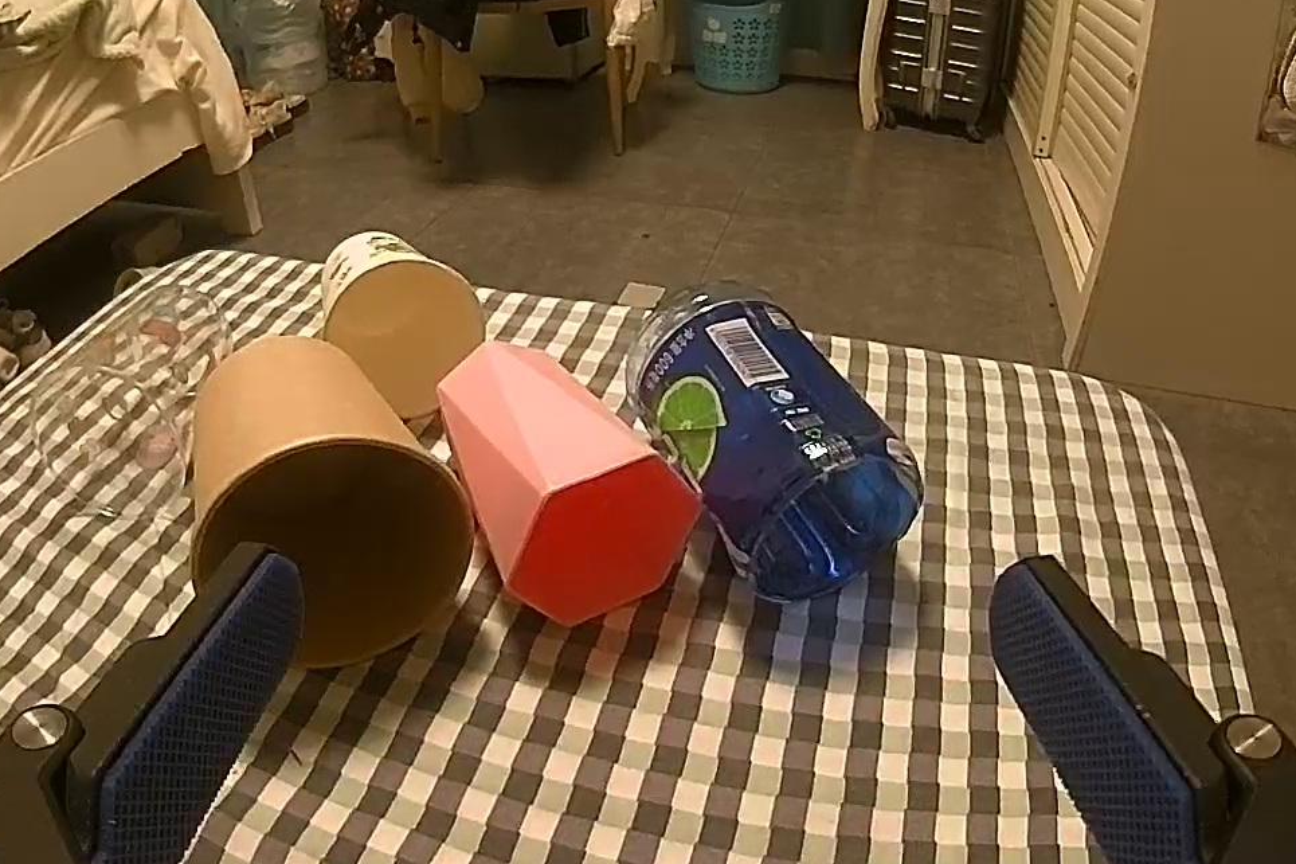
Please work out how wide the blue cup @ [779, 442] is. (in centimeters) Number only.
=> 6.2
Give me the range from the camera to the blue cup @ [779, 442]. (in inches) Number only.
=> 9.9
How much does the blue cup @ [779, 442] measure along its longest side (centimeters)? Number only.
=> 12.0
